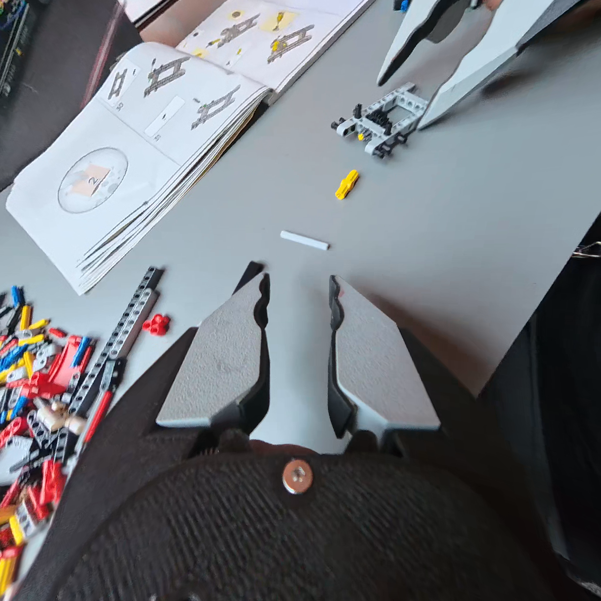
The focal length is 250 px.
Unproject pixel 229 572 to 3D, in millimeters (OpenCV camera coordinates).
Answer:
(-11, 42, 39)

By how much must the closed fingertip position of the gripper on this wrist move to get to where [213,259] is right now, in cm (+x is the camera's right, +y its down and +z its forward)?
(-7.1, -1.9, 5.5)

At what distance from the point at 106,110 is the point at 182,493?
1.331 ft

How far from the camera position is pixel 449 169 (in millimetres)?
192

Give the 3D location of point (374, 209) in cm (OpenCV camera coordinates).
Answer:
(5.7, -7.0, 19.4)

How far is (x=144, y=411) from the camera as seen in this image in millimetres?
65

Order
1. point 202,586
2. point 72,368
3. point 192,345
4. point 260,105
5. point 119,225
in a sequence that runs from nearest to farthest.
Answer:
point 202,586
point 192,345
point 72,368
point 119,225
point 260,105

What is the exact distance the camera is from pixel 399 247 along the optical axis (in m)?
0.179

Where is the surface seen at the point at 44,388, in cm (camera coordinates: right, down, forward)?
(-18.1, 6.2, 17.8)

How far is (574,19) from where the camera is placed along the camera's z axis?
218mm

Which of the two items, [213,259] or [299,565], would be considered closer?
[299,565]

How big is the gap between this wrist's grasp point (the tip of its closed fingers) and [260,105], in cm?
22.0

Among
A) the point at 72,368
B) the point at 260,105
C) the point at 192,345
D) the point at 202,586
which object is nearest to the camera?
the point at 202,586

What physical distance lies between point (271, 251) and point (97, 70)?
1.049 ft

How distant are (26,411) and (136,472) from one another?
21.4 centimetres

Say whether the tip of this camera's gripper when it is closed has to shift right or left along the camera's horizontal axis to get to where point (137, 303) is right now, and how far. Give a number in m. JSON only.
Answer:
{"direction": "left", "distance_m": 0.127}

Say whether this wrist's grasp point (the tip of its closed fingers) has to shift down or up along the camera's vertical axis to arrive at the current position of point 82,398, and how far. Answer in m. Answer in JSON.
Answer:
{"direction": "down", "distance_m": 0.085}

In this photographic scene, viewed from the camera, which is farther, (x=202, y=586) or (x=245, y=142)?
(x=245, y=142)

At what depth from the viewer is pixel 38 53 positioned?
25.5 cm

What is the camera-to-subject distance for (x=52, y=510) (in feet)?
0.530

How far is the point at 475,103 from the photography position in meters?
0.208

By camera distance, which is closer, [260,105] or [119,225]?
[119,225]

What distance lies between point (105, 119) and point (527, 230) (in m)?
0.425

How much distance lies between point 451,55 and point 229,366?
331 mm

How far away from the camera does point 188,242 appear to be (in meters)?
0.218

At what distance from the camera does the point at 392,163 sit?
20.5cm

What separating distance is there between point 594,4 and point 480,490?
0.403m
